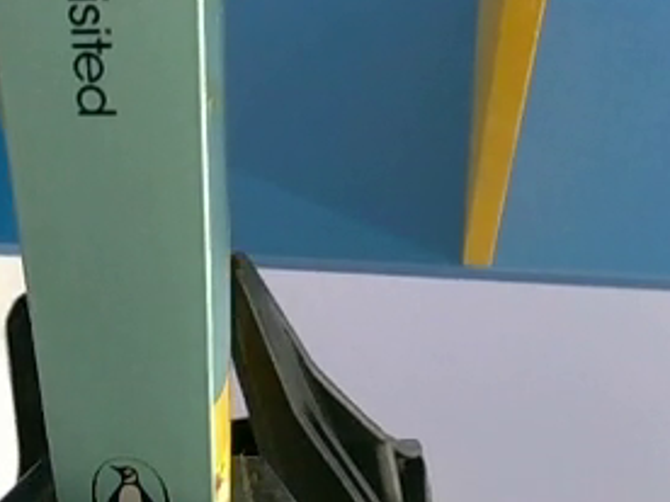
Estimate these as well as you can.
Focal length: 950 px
Please tell me the depth of the point at (20, 372) as seen from the camera.
Options: 36.2cm | 16.8cm
16.8cm
Out of the point at (277, 454) and the point at (394, 260), which one is the farther away?
Options: the point at (277, 454) | the point at (394, 260)
the point at (394, 260)
The point at (445, 3): less than 35cm from camera?
Options: No | Yes
No
Could you estimate how far the point at (47, 175) is from the camera?
Options: 9.8cm | 4.8cm
9.8cm
Check: the point at (173, 435) nearer than 21cm to camera?
Options: Yes | No
Yes
For the log: distance between the point at (35, 209) and the point at (47, 175) in centimeters?
0.4cm
Where along the depth axis is the point at (35, 209), counting from the camera?
Options: 9.9cm | 20.7cm
9.9cm
